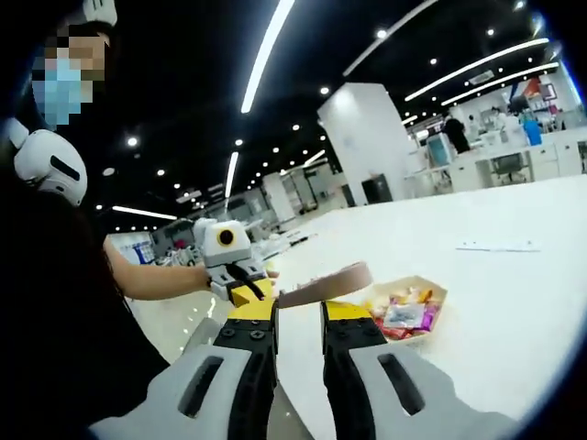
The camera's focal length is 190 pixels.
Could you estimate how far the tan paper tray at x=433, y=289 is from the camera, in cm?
I'd estimate 32.1 centimeters.
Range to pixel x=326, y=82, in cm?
Somewhere near 289.7 centimeters.
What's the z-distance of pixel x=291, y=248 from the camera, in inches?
49.0 inches or so.
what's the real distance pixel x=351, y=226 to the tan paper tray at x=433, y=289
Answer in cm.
Around 86.6 centimeters.
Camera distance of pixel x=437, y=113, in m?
4.392 meters from the camera.
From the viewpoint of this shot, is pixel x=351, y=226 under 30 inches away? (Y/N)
N
